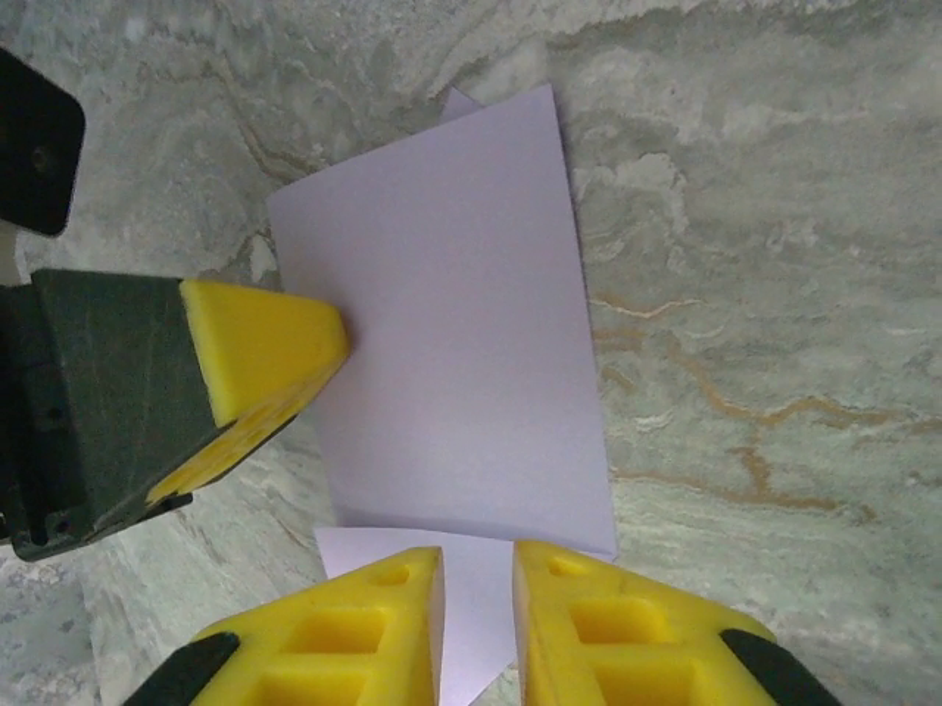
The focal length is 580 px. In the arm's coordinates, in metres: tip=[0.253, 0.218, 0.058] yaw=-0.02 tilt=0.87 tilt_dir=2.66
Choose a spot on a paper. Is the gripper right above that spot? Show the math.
Paper: pixel (457, 324)
Where the gripper would land: (624, 503)
Gap right in the image ≈ -0.050 m
Gap up in the image ≈ 0.038 m
Image right, in the arm's axes = (cos(yaw), sin(yaw)) = (cos(-0.02), sin(-0.02)) = (1.000, -0.020)
Image up, in the arm's axes = (-sin(yaw), cos(yaw)) = (0.020, 1.000)
Move = gap right · image right + gap up · image up = -0.050 · (1.000, -0.020) + 0.038 · (0.020, 1.000) = (-0.049, 0.039) m
Goal = tip + move = (0.253, 0.218) + (-0.049, 0.039) = (0.204, 0.257) m
Distance to move = √((-0.049)² + 0.039²) = 0.063 m
Lined up (within 0.02 m)? 0.063 ≥ 0.02, so no
